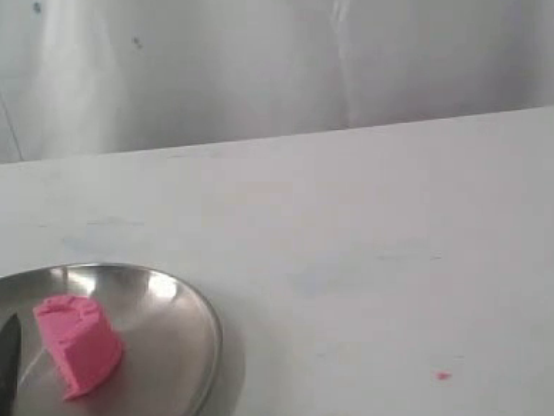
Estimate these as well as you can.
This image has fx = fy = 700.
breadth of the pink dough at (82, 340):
3.7 cm
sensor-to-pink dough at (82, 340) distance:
39.5 cm
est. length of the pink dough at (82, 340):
6.0 cm
